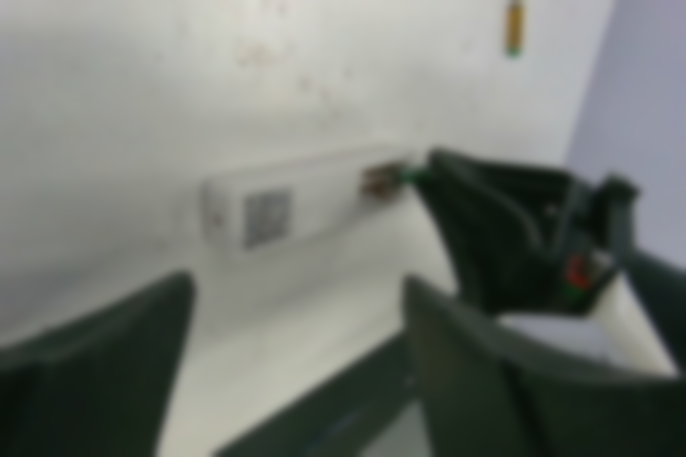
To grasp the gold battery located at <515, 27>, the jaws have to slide right.
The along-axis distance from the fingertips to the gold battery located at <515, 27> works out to 28.1 centimetres.
